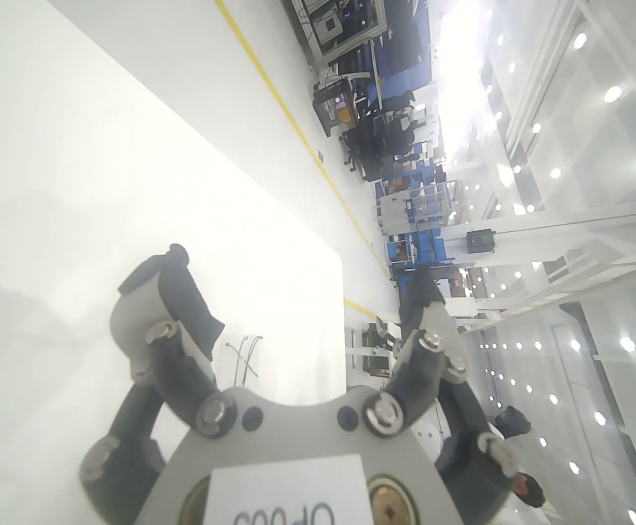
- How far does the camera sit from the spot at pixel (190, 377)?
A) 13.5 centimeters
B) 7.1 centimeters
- B
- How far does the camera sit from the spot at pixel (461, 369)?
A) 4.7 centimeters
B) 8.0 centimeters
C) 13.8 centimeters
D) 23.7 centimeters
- B
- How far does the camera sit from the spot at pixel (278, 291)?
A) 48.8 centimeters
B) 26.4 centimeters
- A
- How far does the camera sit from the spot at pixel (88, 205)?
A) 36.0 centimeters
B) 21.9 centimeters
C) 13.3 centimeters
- B
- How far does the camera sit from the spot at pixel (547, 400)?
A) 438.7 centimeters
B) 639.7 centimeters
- A
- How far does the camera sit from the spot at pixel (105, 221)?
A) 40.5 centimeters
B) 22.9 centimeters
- B
